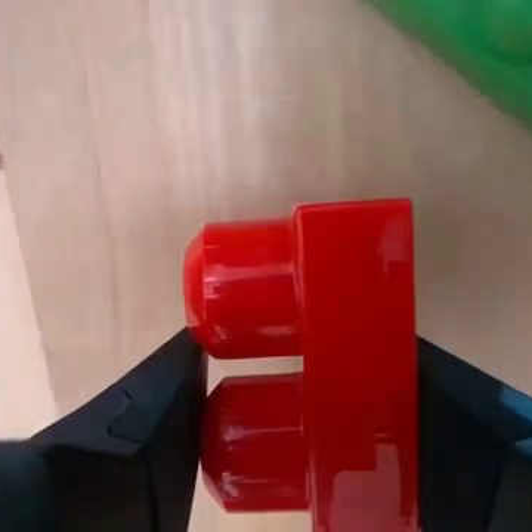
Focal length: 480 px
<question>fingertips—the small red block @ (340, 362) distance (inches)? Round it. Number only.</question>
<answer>1</answer>
